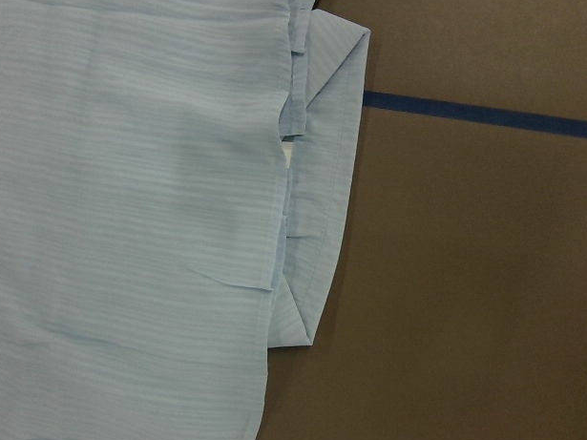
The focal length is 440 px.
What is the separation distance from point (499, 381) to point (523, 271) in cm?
6.7

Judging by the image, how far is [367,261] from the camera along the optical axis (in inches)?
10.85

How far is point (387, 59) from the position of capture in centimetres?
27.4

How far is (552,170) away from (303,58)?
16.6cm

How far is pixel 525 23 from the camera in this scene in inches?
10.34

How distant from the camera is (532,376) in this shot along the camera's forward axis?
0.260 m

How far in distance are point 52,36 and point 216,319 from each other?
0.231m

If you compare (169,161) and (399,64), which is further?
(169,161)

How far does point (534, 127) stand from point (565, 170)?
0.102ft

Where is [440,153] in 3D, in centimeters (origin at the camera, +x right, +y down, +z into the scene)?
(9.0, -4.1, 26.9)

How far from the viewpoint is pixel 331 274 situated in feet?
0.915

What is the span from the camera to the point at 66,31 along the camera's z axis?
0.310 metres

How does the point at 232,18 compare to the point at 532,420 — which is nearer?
the point at 532,420

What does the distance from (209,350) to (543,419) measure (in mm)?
206

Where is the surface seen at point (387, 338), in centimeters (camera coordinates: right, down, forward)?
(5.8, 7.3, 27.3)

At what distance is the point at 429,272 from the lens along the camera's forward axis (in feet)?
0.884

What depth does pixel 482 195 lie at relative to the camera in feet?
0.870

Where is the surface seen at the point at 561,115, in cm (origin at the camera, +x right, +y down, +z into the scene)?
(15.8, -6.1, 25.9)

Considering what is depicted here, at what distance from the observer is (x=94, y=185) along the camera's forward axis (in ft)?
0.990

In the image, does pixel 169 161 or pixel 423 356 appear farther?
pixel 169 161

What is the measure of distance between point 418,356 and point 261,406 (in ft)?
0.343
